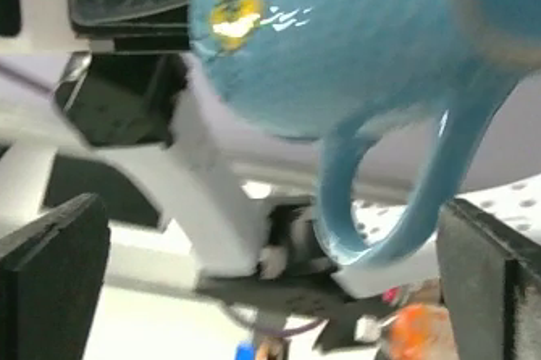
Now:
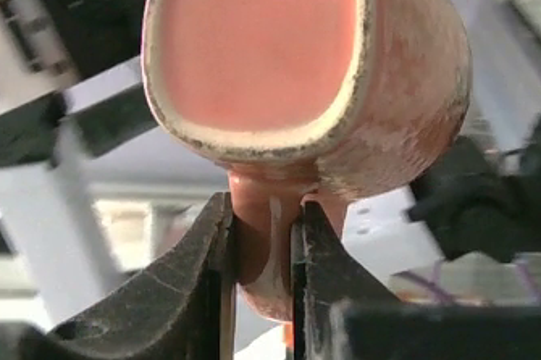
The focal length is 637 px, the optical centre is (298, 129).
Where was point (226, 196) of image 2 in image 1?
moved
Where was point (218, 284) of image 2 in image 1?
on the gripper
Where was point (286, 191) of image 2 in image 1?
moved
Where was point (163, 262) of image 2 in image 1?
on the gripper
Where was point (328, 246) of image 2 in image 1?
on the gripper
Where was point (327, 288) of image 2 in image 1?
on the gripper
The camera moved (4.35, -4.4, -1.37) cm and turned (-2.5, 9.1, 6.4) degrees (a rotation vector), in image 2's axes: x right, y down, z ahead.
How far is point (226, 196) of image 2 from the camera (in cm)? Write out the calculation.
Same point in image 1: it moved, so can't triangulate
Depth ≈ 14.1 cm
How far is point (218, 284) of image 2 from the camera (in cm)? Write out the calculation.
Same point in image 1: it moves with the camera, so can't triangulate
Depth ≈ 9.3 cm
